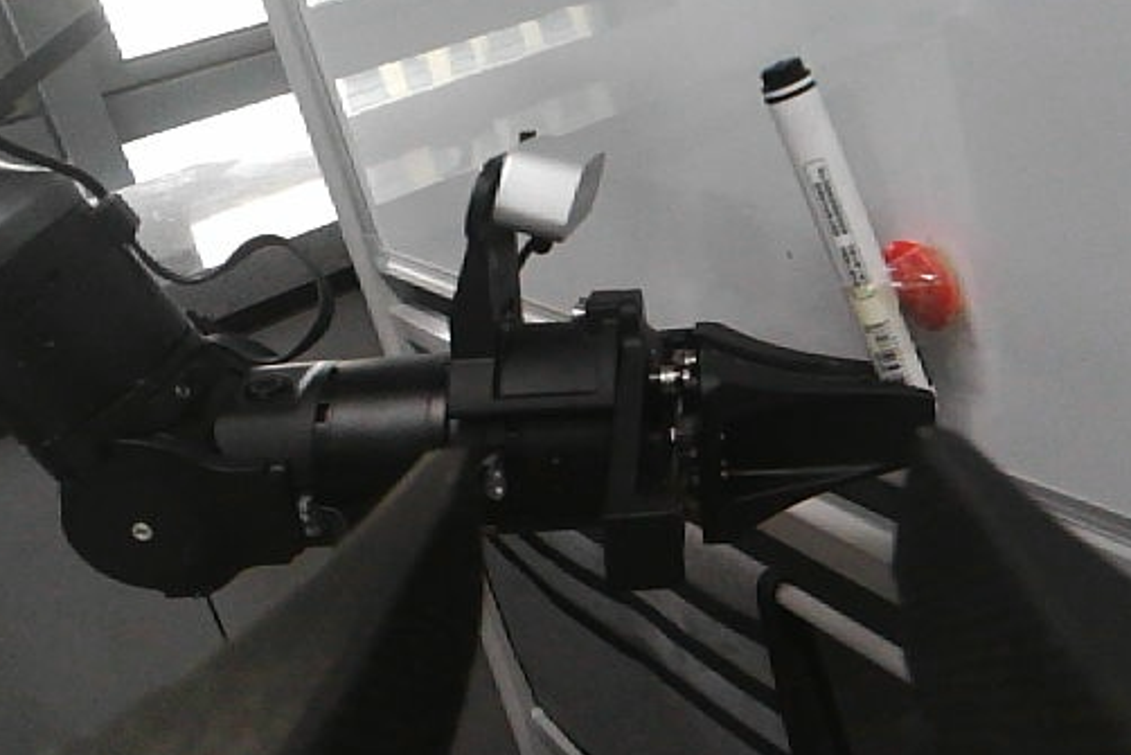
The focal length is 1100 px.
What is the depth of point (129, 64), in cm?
146.7
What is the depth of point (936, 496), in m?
0.099
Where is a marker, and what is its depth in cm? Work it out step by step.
Position in the image: (791, 95)
Endpoints: (779, 64), (909, 384)
Size in the image = √((909 - 779)² + (384 - 64)²) = 345 px
True size ≈ 10.0 cm
Distance = focal length · true size / size in the image = 1100 · 10.0 / 345 = 31.9 cm
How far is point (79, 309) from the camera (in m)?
0.298
